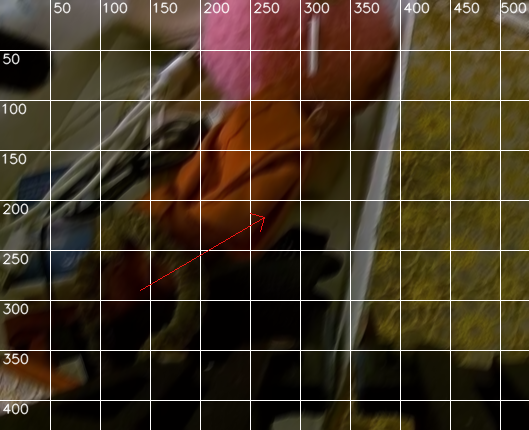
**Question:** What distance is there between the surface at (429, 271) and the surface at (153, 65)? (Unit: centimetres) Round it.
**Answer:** 23 cm.

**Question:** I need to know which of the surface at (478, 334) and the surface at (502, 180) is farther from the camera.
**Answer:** The surface at (502, 180).

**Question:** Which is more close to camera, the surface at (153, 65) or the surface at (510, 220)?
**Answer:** The surface at (510, 220).

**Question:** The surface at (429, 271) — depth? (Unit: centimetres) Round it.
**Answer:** 26 cm.

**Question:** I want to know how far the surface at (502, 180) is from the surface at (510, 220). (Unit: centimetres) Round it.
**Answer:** 3 cm.

